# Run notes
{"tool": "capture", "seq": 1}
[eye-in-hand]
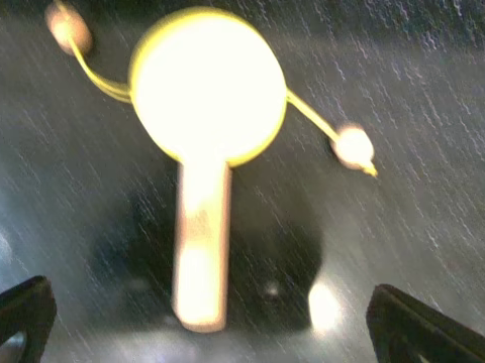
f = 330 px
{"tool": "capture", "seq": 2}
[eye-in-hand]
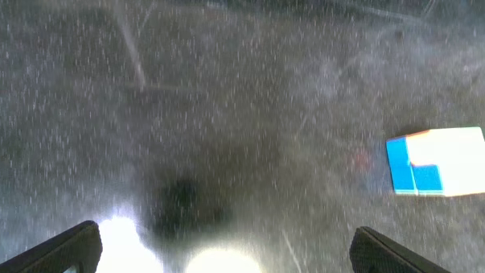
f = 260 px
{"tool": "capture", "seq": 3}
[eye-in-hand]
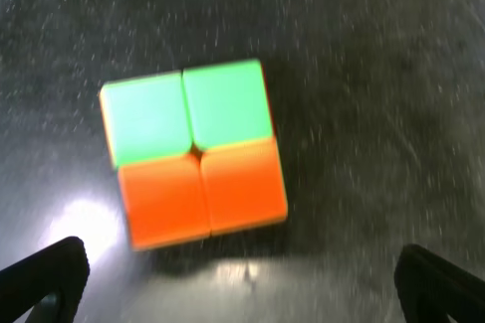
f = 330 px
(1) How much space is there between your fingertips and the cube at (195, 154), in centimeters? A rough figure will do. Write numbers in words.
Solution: three centimetres
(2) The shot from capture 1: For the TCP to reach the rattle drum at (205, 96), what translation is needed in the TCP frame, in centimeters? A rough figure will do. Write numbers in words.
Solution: left: zero centimetres; up: five centimetres; forward: four centimetres
